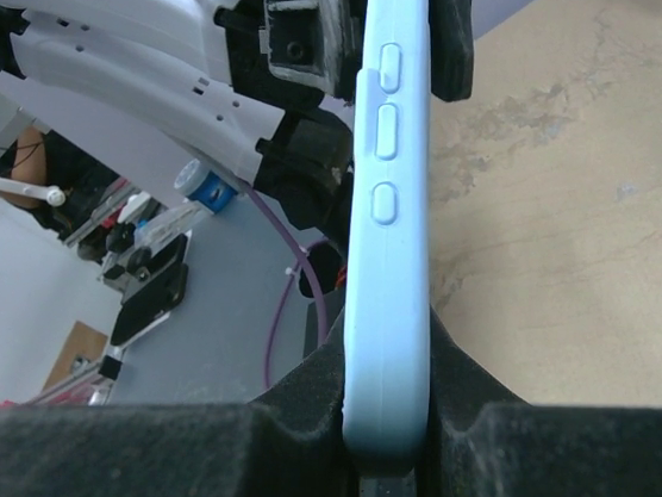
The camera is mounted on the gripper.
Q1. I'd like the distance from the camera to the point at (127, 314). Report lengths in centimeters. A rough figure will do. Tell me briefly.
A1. From the lens, the point at (127, 314) is about 84 centimeters away.

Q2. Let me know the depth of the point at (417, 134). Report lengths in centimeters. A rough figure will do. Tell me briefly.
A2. The point at (417, 134) has a depth from the camera of 8 centimeters.

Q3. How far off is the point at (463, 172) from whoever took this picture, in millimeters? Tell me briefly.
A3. The point at (463, 172) is at a depth of 490 millimeters.

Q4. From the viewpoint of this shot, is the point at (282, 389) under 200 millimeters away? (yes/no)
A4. Yes

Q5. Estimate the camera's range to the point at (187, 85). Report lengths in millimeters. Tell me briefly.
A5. The point at (187, 85) is at a depth of 413 millimeters.

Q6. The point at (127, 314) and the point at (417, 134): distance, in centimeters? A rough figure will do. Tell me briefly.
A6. The point at (127, 314) and the point at (417, 134) sit about 83 centimeters from each other.

